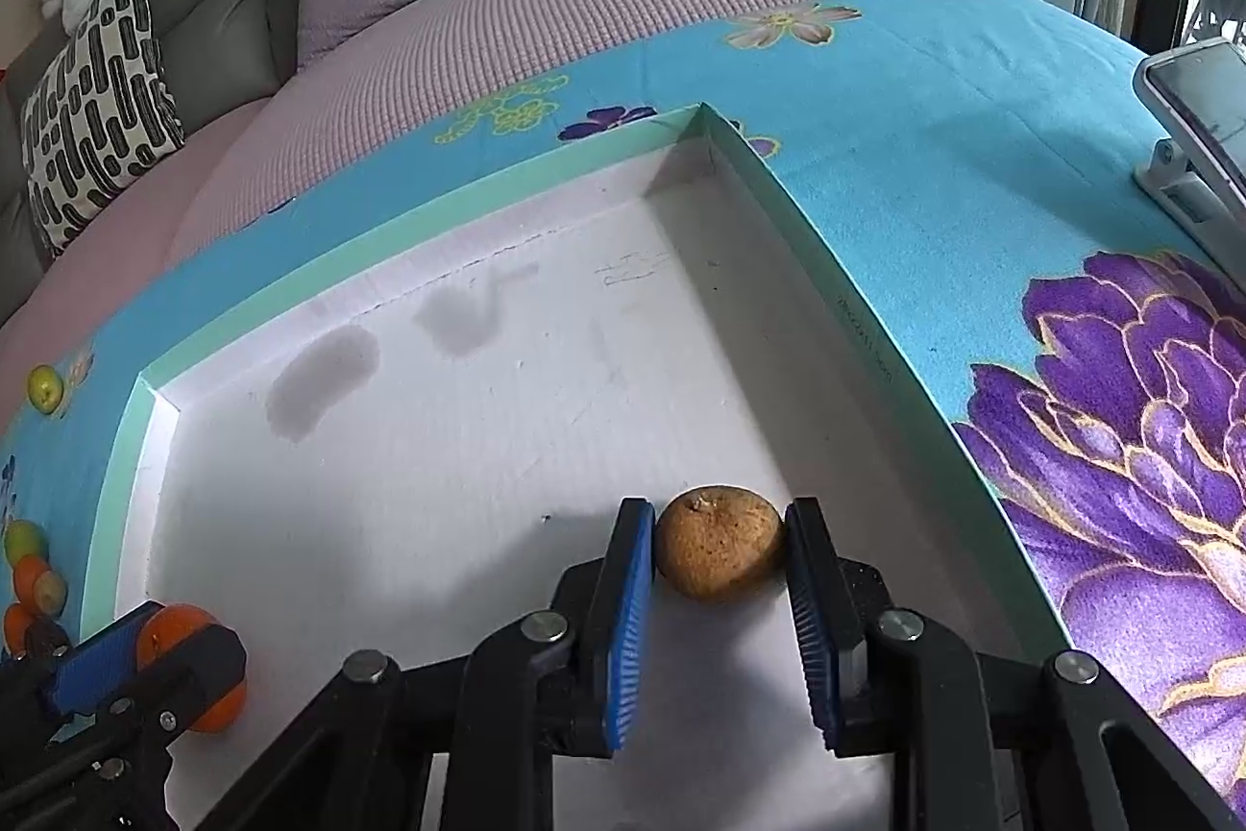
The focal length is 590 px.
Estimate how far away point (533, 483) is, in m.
0.150
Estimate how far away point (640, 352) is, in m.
0.171
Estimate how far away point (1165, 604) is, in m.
0.100
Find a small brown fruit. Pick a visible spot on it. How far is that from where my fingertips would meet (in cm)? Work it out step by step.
Where the fingertips would meet: at (717, 527), depth ≈ 12.9 cm
Small brown fruit: at (718, 553), depth ≈ 10.8 cm
Ahead = object depth - fingertip depth = 10.8 - 12.9 = -2.1 cm
Right of the fingertips ≈ 0.0 cm
Down from the fingertips ≈ -0.1 cm
Straight-line distance = √(ahead² + right² + down²) = √((-2.1)² + 0.0² + (-0.1)²) = 2.1 cm
